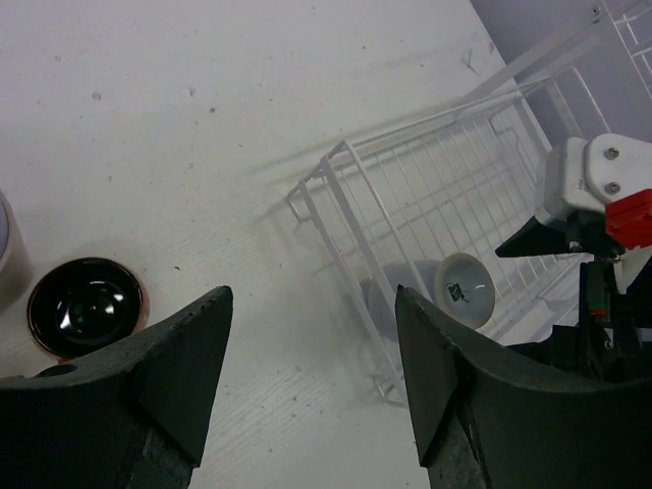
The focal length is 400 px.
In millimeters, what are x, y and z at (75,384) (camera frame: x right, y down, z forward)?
(-40, 21, 61)

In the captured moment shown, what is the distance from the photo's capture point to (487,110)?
0.629 m

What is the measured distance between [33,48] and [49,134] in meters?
0.085

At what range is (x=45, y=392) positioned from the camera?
0.055m

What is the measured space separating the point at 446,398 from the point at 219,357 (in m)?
0.082

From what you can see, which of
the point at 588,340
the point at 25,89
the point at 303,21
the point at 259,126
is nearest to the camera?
the point at 588,340

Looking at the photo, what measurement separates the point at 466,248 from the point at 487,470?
49.9 centimetres

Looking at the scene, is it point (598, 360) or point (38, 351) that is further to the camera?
point (38, 351)

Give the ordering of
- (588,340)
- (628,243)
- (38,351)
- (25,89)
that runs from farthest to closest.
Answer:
(25,89) → (38,351) → (588,340) → (628,243)

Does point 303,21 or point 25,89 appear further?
point 303,21

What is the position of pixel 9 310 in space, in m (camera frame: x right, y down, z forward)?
(-0.253, 0.049, 0.308)

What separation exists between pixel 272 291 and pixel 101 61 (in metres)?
0.281

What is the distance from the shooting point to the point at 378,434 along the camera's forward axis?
0.423m

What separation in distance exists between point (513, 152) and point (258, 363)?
521mm

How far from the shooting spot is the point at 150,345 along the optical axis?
0.090 m

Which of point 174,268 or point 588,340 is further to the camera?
point 174,268

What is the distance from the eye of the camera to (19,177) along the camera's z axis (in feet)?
1.086

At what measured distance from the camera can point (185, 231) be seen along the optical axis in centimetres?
38.2

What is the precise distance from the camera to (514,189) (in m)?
0.620

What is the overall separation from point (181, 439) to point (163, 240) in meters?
0.299

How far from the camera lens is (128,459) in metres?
0.079

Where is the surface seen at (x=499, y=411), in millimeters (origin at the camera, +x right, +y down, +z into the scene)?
(27, 27, 65)

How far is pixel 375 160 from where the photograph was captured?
50.9 cm
